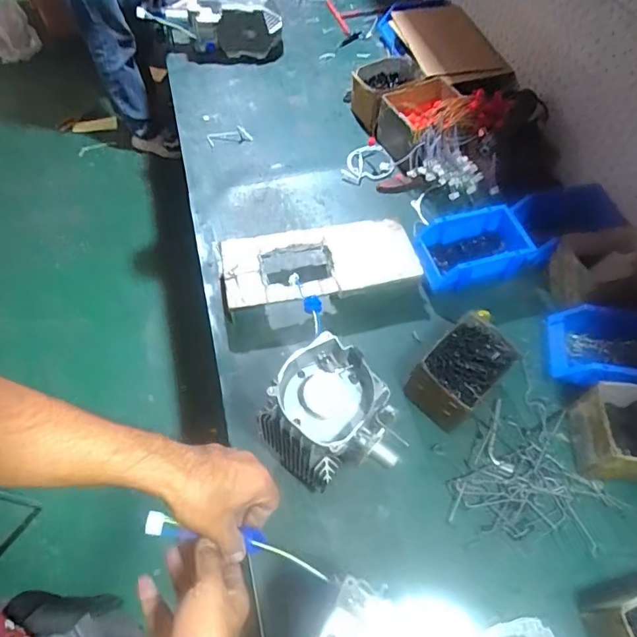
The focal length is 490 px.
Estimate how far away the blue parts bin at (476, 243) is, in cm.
87.5
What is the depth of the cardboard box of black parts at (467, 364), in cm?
72.8
